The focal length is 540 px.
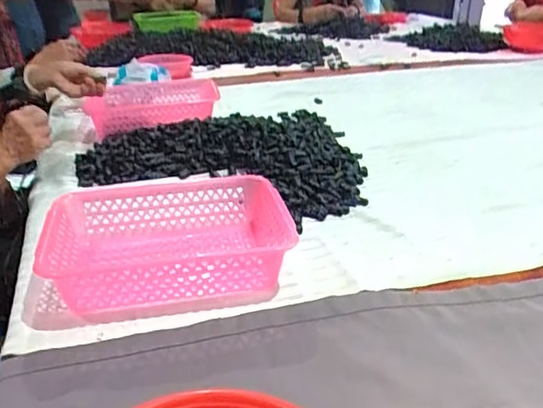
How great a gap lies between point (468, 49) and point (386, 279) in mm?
1595

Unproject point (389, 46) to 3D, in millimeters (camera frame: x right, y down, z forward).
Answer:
(440, -586, 2043)

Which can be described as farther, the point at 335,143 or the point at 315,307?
the point at 335,143

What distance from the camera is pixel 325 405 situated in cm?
51.8

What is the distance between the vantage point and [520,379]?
552mm

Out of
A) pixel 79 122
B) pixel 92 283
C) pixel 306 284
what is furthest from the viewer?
pixel 79 122

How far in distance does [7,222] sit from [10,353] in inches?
17.44

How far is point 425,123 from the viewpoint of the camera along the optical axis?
1.229 meters

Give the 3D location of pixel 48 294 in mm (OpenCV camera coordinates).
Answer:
(-279, 113, 662)

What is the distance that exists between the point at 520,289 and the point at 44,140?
0.806 m

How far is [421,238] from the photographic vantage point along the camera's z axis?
79.2 centimetres

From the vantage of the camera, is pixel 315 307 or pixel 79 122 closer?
pixel 315 307

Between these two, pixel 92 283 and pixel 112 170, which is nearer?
pixel 92 283

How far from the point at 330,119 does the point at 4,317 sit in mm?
797

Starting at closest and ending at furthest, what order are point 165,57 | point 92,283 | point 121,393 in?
1. point 121,393
2. point 92,283
3. point 165,57

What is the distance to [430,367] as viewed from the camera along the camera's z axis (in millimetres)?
567

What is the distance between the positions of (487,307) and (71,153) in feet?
2.810

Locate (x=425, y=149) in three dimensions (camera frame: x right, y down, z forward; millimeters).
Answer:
(318, -112, 1135)

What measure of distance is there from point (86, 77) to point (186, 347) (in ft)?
2.500

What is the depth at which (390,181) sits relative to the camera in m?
0.982

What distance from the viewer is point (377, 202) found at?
0.904 metres

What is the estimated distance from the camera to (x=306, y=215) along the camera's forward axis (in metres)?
0.849

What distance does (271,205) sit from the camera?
79.8 centimetres
